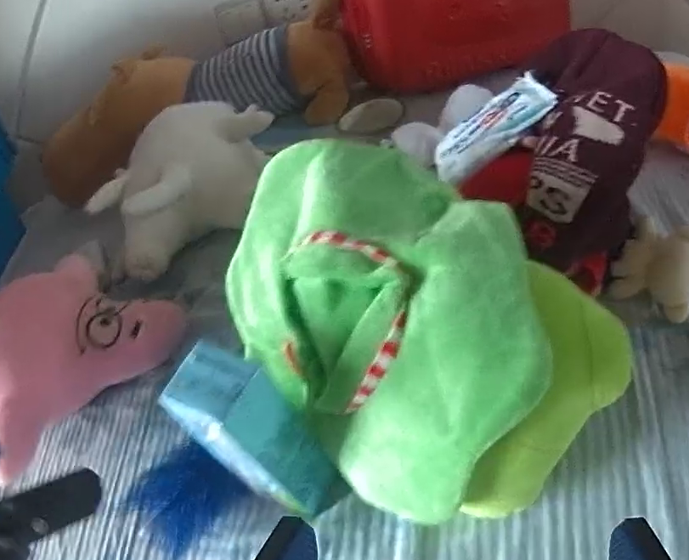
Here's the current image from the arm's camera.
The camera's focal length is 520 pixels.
### Check if the surface at x=453, y=557 is closer to camera than the surface at x=564, y=349. Answer yes or no.
no

### Depth to the surface at x=401, y=118, please. [centimeters] Digits only.
56.4

### how far is it the surface at x=453, y=557 to the surface at x=338, y=102
[centimeters] Digits only.
56.9

### depth of the surface at x=338, y=102
[centimeters] Digits only.
66.7

